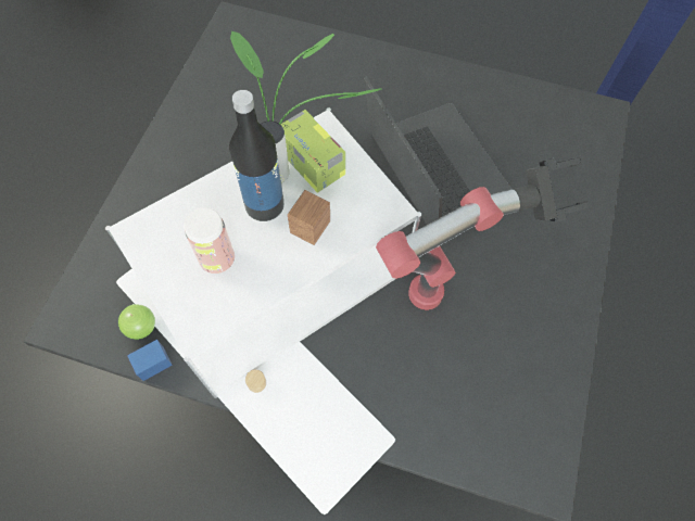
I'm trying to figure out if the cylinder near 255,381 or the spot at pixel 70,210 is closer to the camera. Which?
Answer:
the cylinder near 255,381
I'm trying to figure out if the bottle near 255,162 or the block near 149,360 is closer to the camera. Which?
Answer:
the bottle
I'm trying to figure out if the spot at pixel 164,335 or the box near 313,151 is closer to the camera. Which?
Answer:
the box near 313,151
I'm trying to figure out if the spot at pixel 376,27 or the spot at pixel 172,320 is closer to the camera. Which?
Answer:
the spot at pixel 172,320
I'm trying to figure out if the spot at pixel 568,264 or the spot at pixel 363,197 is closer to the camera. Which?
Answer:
the spot at pixel 363,197
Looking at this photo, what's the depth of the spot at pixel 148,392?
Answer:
1.99 m
